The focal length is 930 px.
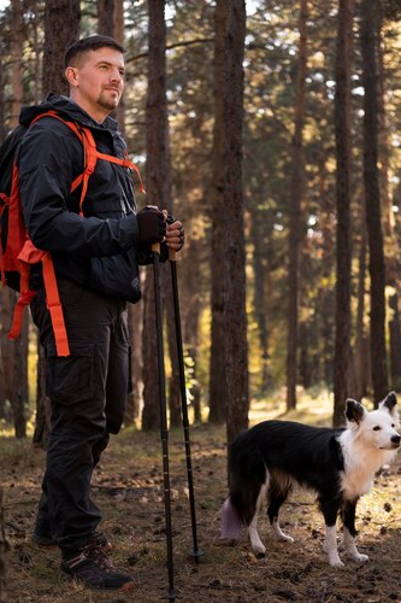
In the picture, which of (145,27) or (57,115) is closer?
(57,115)

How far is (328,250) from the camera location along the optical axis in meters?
32.2

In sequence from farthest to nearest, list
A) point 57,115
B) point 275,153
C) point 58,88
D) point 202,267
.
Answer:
point 202,267 > point 275,153 > point 58,88 > point 57,115

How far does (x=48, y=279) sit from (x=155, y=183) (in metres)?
10.4

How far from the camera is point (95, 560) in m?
5.62

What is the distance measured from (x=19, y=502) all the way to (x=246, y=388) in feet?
8.43

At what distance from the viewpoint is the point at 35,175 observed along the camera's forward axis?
537cm

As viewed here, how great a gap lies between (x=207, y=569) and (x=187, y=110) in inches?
785

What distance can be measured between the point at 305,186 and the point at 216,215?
12654mm

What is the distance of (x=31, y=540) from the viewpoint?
6.46 meters

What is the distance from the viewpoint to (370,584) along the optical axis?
6.03 meters

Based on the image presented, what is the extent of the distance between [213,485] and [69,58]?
212 inches

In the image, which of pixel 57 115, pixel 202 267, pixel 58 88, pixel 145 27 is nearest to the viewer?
pixel 57 115

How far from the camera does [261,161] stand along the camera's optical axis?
110 ft

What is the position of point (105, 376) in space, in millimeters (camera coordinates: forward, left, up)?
(5577, 573, -453)

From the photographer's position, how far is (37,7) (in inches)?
731

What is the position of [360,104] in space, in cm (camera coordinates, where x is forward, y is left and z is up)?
(2674, -463, 570)

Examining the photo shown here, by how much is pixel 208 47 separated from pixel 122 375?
62.4 feet

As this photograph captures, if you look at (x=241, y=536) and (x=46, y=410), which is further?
(x=46, y=410)

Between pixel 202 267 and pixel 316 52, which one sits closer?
pixel 316 52

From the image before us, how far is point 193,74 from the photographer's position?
24.0 metres

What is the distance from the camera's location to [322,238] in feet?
111

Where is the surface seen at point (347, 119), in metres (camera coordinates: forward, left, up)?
(15.78, -2.51, 3.09)
